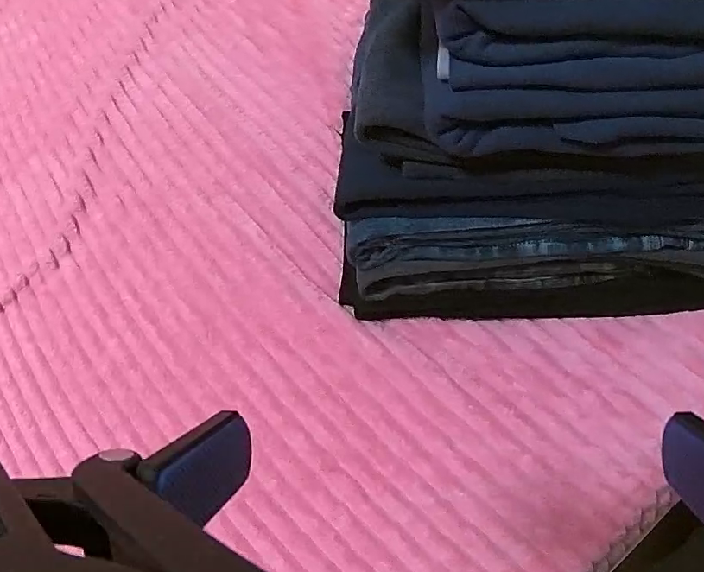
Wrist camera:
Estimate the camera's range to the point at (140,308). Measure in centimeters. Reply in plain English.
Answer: 53.8 centimeters.
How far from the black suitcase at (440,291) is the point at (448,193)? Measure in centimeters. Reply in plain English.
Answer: I don't see any black suitcase in this image.
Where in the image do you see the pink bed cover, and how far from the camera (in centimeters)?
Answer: (36,160), 64.3 centimeters
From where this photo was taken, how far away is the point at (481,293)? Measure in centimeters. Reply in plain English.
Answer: Maybe 49.2 centimeters.
